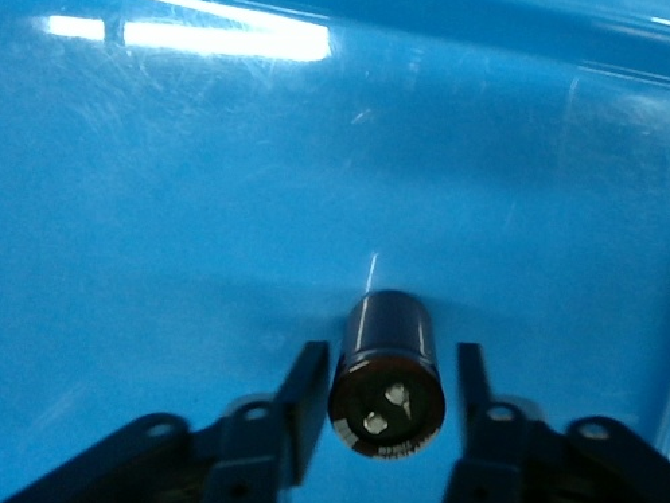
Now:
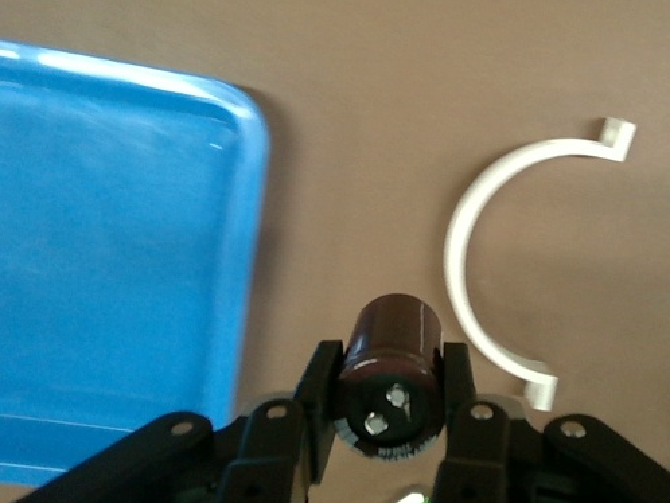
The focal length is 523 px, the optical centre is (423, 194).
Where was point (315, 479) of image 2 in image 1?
on the gripper
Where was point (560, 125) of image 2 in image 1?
out of view
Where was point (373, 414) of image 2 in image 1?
moved
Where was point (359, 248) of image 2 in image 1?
out of view
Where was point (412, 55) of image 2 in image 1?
out of view
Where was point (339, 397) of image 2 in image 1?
on the gripper
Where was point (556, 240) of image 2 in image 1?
out of view
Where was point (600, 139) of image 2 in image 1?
out of view
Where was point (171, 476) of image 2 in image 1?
on the gripper
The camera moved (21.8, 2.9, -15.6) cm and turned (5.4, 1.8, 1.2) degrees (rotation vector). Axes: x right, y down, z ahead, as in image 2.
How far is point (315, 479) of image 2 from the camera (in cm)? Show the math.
Match in image 1: it moves with the camera, so can't triangulate
Depth by eye: about 12.8 cm
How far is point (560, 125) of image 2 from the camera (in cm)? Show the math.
Match in image 1: out of view, so can't triangulate
Depth by eye: about 34.4 cm
